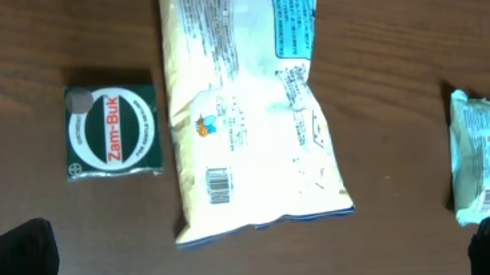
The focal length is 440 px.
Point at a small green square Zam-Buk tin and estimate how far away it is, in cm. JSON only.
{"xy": [112, 112], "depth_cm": 29.5}
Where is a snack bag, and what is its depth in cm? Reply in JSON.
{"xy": [258, 170], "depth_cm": 30.5}
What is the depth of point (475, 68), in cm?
44.8
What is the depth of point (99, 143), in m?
0.29
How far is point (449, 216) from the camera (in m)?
0.41
